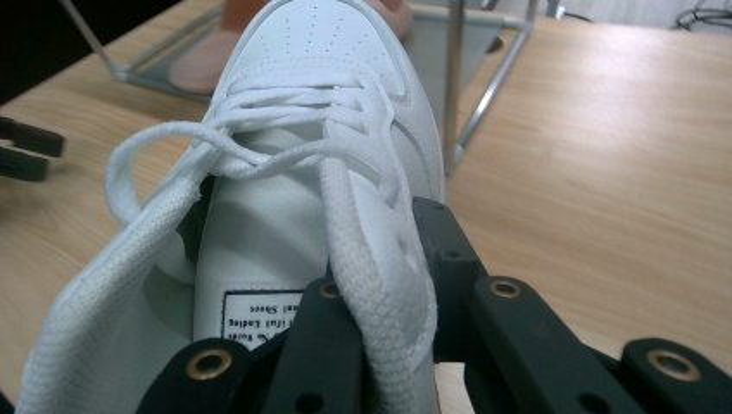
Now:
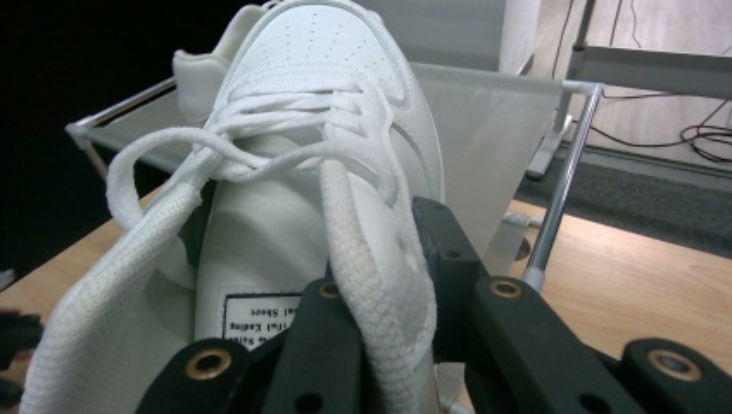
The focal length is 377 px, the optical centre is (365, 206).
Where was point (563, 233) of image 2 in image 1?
[538, 30]
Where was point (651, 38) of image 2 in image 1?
out of view
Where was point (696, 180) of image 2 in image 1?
hidden
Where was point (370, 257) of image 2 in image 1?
moved
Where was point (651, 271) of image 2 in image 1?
[624, 48]
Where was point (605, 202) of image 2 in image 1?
hidden
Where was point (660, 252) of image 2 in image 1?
[635, 34]
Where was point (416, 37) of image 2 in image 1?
out of view
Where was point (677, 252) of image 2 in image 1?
[653, 33]
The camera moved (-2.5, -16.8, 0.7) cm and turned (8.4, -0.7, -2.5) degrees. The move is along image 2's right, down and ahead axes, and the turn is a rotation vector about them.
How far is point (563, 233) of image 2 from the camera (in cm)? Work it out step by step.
Match in image 1: (538, 30)
Lens distortion: small
Without the rotation = (538, 30) rotated by (-8.4, 0.7, 2.5) degrees = (540, 100)
Shift in y = 100 - 233 = -133 px
Pixels from centre = 100 - 206 = -106 px
Depth = (focal length * move down - pixels from centre * move ahead) / shift = (377 * (-16.8) - (-106) * 0.7) / (-133) = (-6333.6 - (-74.2)) / (-133) = -6259.4 / (-133) = 47.1 cm
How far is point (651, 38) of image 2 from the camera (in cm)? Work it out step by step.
Match in image 1: out of view, so can't triangulate
Estimated depth ~ 212.0 cm
